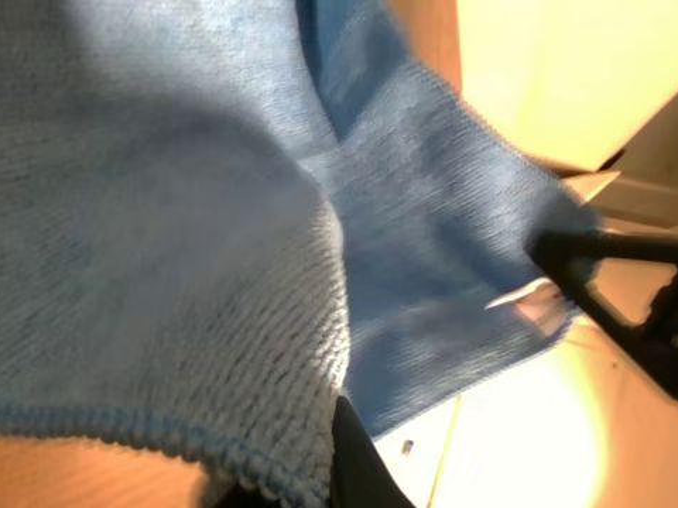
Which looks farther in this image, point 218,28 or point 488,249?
point 488,249

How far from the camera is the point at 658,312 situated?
0.637ft

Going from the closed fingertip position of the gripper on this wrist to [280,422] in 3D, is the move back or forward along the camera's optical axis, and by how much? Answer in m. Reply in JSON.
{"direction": "back", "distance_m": 0.021}

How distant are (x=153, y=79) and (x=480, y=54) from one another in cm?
78.6

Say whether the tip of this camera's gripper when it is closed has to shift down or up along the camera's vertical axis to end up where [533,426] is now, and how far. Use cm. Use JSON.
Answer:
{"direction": "down", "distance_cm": 92.8}

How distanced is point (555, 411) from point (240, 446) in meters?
2.886

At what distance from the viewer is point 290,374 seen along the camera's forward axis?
8.5 cm

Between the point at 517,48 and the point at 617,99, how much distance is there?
25.6cm

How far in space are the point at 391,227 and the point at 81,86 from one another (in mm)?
138

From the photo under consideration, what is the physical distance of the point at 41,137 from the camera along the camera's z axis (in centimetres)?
11.9

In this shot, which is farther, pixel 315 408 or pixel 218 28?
pixel 218 28

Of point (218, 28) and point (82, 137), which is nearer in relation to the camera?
point (82, 137)

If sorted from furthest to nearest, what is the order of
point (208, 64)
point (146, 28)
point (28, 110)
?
1. point (208, 64)
2. point (146, 28)
3. point (28, 110)

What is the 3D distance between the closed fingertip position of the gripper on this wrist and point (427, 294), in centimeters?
13.7

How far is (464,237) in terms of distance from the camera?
21.5cm

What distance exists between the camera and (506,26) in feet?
2.381

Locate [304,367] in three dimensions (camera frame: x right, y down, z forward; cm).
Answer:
(-0.7, 2.2, 8.8)

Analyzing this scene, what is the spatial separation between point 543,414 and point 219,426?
9.471ft

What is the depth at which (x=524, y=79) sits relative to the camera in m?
0.871

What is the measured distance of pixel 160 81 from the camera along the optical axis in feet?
0.502

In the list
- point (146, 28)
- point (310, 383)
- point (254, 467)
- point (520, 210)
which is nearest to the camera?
point (254, 467)

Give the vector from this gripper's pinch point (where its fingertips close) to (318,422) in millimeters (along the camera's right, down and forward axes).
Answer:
(3, -6, -19)

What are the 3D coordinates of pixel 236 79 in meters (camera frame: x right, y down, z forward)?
(-0.041, -0.070, 0.182)

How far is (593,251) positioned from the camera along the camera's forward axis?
0.201 m

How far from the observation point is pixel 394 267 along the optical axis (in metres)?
0.218

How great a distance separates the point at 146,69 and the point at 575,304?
0.196m

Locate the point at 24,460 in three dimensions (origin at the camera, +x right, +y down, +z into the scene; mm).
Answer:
(-105, 69, 145)
